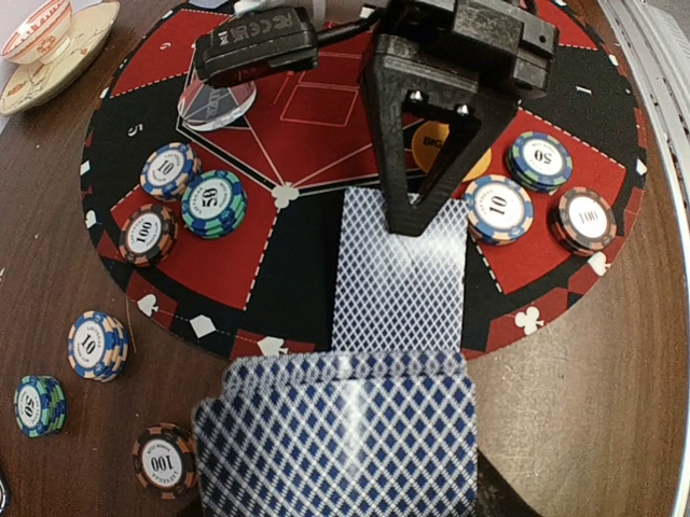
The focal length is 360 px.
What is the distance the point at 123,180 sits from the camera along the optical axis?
22.4 cm

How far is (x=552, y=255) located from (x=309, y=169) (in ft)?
0.49

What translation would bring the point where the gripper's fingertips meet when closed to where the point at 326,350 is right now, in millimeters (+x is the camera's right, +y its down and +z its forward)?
(-15, -13, 82)

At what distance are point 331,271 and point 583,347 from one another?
14.3 cm

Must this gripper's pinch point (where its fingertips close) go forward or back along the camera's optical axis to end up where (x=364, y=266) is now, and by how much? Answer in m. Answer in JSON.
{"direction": "forward", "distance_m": 0.076}

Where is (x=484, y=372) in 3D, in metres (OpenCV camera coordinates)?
(0.064, 0.051, 0.167)

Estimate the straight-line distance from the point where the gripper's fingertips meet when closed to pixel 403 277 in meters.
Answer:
0.09

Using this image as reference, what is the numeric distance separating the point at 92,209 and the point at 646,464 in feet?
1.31

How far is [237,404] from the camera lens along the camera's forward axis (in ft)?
0.21

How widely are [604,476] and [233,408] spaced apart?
195 mm

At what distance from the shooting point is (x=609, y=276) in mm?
176

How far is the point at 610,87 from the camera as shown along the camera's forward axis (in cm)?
22.1

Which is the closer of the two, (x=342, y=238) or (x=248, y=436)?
(x=248, y=436)

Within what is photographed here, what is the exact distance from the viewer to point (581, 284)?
0.17 meters

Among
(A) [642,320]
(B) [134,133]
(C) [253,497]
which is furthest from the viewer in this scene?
(B) [134,133]

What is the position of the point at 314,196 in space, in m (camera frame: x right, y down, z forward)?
(-0.023, -0.041, 0.204)

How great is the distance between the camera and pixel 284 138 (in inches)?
8.66

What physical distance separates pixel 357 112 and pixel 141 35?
29.9cm

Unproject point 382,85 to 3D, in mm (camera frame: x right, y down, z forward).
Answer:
(11, -72, 130)

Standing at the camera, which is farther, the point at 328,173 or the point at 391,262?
the point at 328,173

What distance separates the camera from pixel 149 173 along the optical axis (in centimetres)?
20.5

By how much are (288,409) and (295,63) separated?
13.0cm

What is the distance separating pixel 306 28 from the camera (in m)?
0.12

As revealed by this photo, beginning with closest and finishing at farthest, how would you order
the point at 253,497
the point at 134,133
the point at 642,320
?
the point at 253,497 → the point at 642,320 → the point at 134,133

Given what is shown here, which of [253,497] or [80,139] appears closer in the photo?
[253,497]

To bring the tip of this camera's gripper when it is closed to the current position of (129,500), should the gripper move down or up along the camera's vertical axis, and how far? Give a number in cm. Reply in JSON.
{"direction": "down", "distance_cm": 8.3}

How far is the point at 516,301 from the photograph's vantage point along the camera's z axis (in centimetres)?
17.5
